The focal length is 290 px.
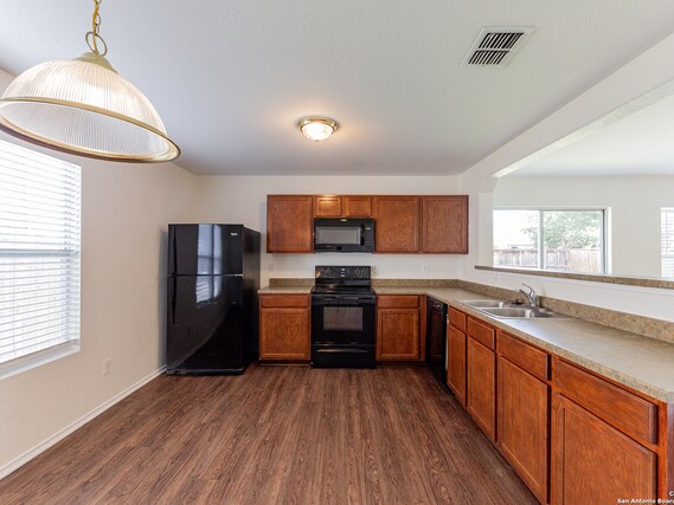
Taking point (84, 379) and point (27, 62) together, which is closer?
point (27, 62)

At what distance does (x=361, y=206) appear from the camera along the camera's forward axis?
380 cm

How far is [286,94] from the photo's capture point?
77.8 inches

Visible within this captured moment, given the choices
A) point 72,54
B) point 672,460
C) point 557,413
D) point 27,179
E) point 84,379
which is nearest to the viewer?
point 672,460

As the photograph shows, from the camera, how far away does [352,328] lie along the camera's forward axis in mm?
3442

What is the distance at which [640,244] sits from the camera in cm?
408

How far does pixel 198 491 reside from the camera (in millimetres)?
1674

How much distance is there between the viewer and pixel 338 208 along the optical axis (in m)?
3.79

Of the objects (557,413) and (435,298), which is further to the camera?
(435,298)

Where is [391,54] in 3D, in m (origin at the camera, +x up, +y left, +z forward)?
(1.07, -0.30, 1.59)

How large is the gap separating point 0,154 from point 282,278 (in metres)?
2.80

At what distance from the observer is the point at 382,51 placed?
156 centimetres

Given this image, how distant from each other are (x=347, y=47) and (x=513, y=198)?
147 inches

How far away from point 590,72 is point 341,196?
255 centimetres

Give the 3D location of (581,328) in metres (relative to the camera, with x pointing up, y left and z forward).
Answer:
(-0.45, -1.45, 1.73)

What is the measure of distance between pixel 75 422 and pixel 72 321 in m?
0.76

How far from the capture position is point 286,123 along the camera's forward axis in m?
2.42

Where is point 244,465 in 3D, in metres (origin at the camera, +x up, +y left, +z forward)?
(-1.35, 0.58, 1.87)

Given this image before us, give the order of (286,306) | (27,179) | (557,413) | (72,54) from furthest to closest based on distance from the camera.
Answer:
1. (286,306)
2. (27,179)
3. (72,54)
4. (557,413)

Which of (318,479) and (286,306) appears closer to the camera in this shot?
(318,479)

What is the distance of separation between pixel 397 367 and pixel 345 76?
3033 mm

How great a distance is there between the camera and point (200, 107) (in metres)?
2.17

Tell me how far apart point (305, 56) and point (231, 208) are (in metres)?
2.85
